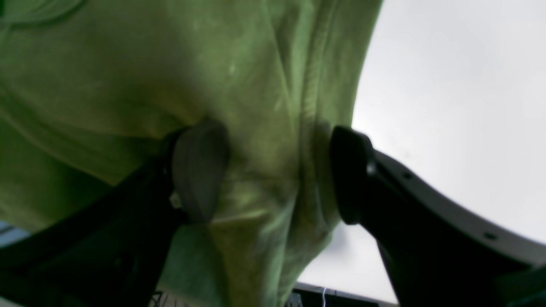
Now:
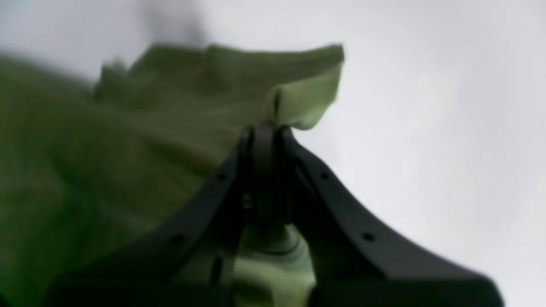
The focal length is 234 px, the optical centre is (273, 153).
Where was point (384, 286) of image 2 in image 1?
on the gripper
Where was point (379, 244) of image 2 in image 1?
on the gripper
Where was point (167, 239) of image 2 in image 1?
on the gripper
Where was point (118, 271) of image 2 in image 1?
on the gripper
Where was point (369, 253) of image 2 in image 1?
on the gripper
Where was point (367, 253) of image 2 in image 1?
on the gripper
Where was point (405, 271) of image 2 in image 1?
on the gripper
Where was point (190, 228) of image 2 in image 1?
on the gripper
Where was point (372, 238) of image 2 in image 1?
on the gripper
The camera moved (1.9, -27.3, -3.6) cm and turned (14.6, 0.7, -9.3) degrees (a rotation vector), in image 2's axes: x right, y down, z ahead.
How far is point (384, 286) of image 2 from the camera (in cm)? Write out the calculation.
In image 1: it moves with the camera, so can't triangulate
Estimated depth ≈ 3.9 cm
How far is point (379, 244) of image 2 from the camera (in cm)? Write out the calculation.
In image 1: it moves with the camera, so can't triangulate
Estimated depth ≈ 5.5 cm
